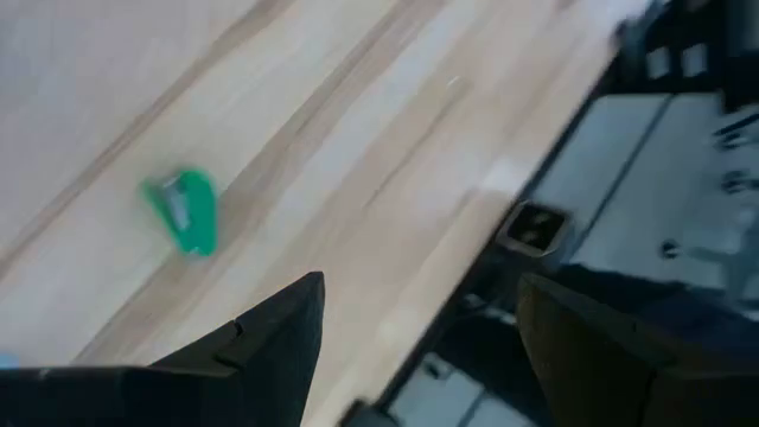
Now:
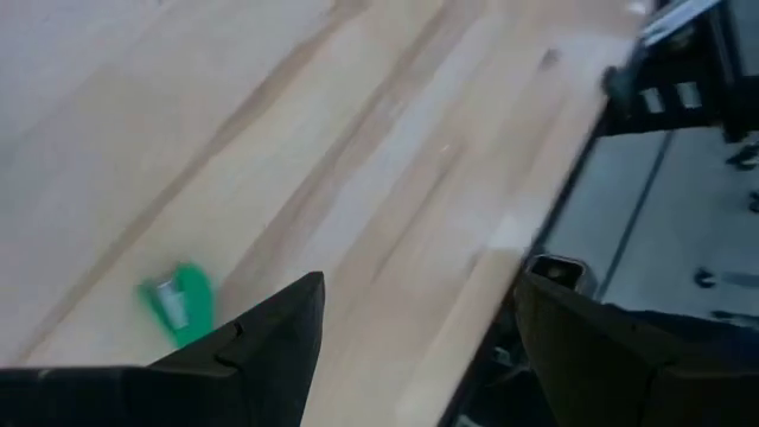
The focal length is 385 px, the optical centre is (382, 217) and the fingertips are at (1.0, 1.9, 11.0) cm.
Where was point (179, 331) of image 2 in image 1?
[182, 233]
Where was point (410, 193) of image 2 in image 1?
[412, 125]
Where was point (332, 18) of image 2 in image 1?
out of view
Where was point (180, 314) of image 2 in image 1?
[183, 215]
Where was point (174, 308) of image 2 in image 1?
[178, 210]
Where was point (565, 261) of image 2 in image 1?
[549, 211]
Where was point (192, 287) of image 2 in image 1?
[195, 191]
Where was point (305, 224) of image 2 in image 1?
[307, 144]
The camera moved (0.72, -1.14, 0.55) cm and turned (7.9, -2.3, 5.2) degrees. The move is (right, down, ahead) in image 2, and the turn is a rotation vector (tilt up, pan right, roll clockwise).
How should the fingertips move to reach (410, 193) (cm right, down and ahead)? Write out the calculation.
Same point in image 1: (412, 125)
Lens distortion: small
With the camera's turn undone = (412, 125) rotated by (-7.9, 2.3, -5.2) degrees = (421, 176)
Parallax in y = 176 - 193 = -17 px
Pixels from centre = 176 - 217 = -41 px
Depth = (focal length * move down - pixels from centre * move ahead) / parallax = (385 * (-1.14) - (-41) * 0.55) / (-17) = (-438.9 - (-22.55)) / (-17) = -416.35 / (-17) = 24.5 cm
Right of the camera = (x - centre x) * depth / focal length = (410 - 382) * 24.5 / 385 = 1.8 cm
Down from the camera = (y - centre y) * depth / focal length = (193 - 217) * 24.5 / 385 = -1.5 cm
Offset = (right, down, depth) - fingertips = (1.8, -1.5, 24.5) - (1.0, 1.9, 11.0) = (0.8, -3.4, 13.5) cm
Between the fingers? no
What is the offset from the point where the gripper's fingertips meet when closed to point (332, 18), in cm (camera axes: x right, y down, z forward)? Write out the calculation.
Same point in image 1: out of view, so can't triangulate
Depth ~ 20.7 cm
Right of the camera = (x - centre x) * depth / focal length = (332 - 382) * 20.7 / 385 = -2.7 cm
Down from the camera = (y - centre y) * depth / focal length = (18 - 217) * 20.7 / 385 = -10.7 cm
Offset = (right, down, depth) - fingertips = (-2.7, -10.7, 20.7) - (1.0, 1.9, 11.0) = (-3.7, -12.6, 9.7) cm
Between the fingers? no
